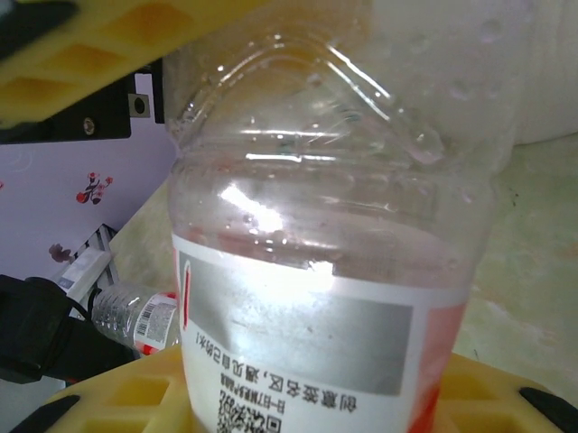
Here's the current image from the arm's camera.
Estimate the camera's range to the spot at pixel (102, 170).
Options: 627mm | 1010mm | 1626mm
627mm
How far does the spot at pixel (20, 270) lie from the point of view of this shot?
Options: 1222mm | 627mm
627mm
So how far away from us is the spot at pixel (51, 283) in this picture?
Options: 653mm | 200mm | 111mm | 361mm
361mm
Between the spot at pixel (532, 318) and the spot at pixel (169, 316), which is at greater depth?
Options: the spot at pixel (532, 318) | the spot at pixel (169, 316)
the spot at pixel (169, 316)
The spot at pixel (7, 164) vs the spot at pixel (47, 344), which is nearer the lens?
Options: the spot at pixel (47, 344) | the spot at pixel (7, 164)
the spot at pixel (47, 344)
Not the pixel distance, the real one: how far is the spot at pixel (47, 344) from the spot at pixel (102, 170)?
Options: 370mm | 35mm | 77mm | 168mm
370mm
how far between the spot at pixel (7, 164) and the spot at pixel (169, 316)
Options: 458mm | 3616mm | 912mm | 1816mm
458mm
